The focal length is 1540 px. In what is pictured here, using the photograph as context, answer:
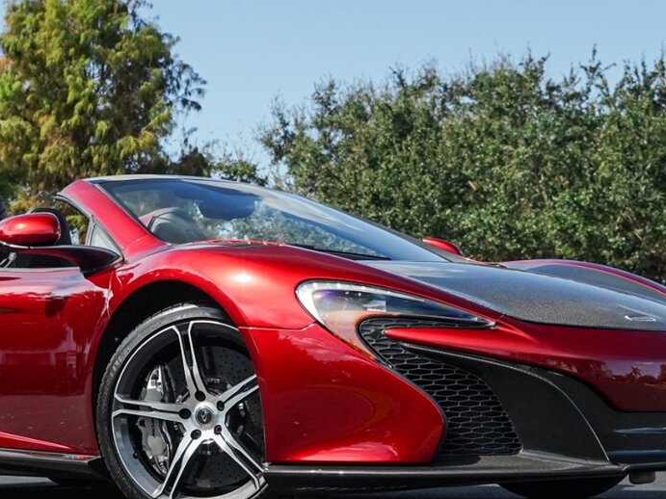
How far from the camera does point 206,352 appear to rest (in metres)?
5.23

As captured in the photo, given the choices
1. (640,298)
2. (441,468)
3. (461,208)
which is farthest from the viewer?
(461,208)

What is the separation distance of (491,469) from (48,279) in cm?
190

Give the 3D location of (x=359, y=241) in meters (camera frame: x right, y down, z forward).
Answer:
(0.10, -0.03, 5.99)

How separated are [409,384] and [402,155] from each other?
3364cm

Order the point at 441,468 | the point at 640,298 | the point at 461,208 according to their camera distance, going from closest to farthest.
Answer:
1. the point at 441,468
2. the point at 640,298
3. the point at 461,208

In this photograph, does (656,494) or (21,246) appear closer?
(21,246)

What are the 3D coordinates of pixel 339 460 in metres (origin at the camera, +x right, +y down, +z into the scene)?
(0.02, 0.66, 4.80)

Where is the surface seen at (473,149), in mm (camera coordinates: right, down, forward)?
(3380, -2402, 37333)

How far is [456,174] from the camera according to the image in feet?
122

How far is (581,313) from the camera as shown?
5.10 meters

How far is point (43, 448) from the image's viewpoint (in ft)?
18.4

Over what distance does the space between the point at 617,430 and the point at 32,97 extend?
3856 cm

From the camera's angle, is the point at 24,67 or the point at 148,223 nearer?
the point at 148,223

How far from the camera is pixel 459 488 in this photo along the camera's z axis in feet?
24.0

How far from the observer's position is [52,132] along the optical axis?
41.7 meters

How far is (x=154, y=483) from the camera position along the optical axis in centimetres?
528

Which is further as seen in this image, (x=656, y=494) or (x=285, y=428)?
(x=656, y=494)

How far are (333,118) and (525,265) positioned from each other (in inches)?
1590

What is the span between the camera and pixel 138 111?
42.8m

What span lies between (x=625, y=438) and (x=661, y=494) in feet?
5.88

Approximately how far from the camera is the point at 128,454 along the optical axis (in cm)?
532

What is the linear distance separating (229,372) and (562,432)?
114cm
